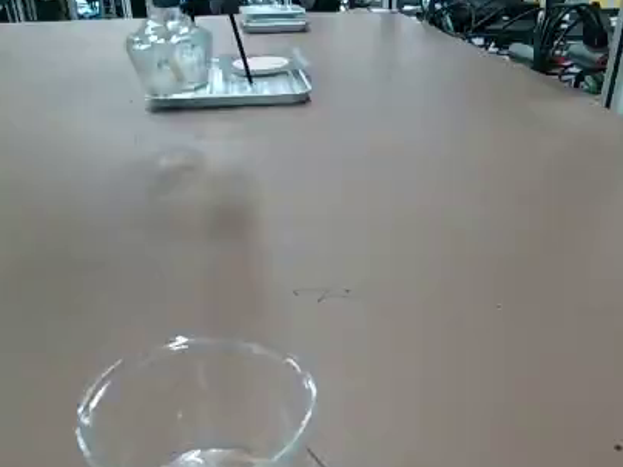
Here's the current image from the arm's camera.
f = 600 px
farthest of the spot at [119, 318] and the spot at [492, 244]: the spot at [492, 244]
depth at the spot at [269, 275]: 35.0 centimeters
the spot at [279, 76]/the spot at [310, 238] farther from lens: the spot at [279, 76]
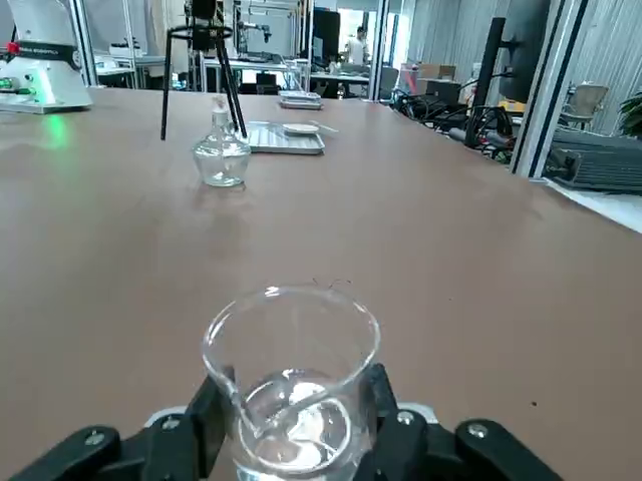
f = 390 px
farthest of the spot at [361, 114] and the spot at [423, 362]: the spot at [361, 114]
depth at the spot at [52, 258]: 32.4 centimeters
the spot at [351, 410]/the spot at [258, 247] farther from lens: the spot at [258, 247]
